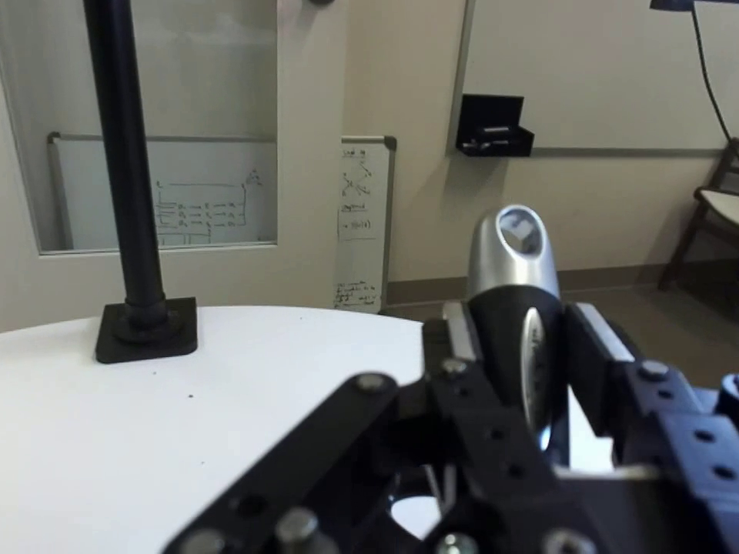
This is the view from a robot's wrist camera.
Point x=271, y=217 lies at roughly 1.762 m from the camera.
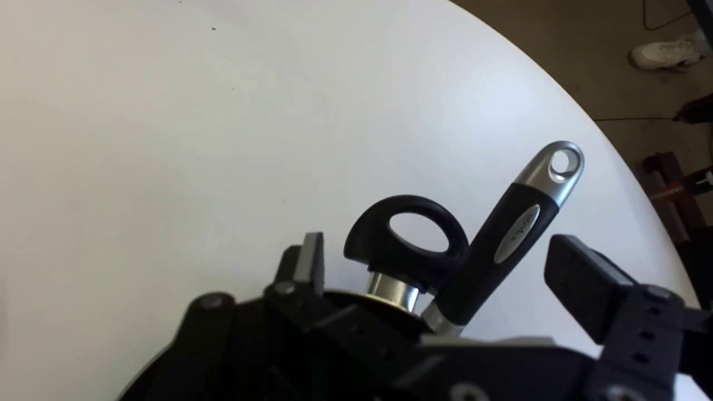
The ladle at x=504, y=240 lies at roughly 0.222 m from the camera.
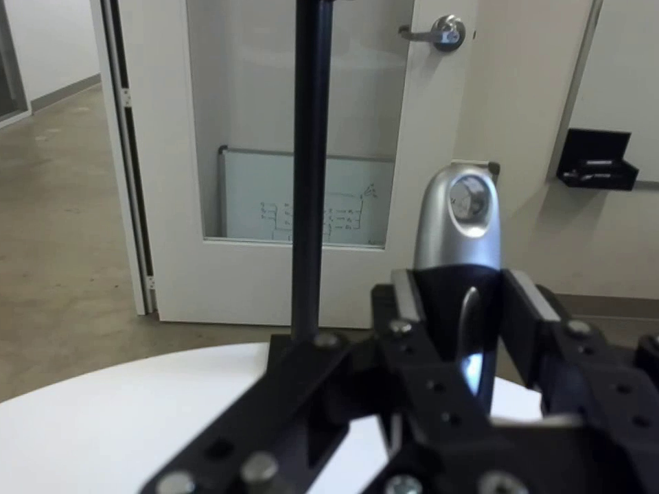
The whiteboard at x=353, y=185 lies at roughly 1.750 m from the camera.
